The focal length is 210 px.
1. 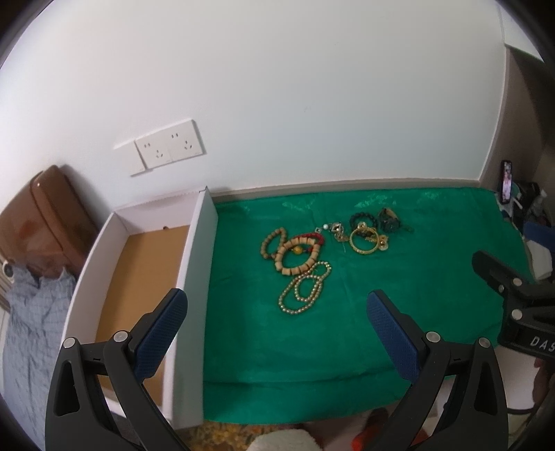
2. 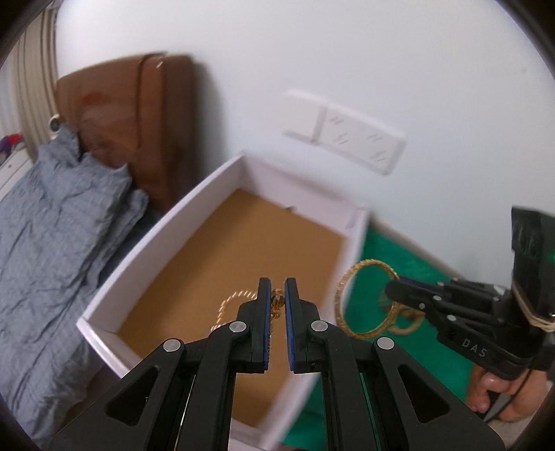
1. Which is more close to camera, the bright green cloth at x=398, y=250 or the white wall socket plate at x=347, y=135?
white wall socket plate
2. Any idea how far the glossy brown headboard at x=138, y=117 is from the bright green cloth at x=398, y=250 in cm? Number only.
76.7
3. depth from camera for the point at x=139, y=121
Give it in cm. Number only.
44.7
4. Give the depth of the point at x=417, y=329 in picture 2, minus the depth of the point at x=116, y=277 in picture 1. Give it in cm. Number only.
-7.6
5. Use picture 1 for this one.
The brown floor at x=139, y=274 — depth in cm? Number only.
44.3
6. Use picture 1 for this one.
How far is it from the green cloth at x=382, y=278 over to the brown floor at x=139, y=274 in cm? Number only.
54.6
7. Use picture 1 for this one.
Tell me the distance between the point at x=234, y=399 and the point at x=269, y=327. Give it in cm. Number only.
14.3
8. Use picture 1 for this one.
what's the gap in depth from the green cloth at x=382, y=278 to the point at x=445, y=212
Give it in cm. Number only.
7.8
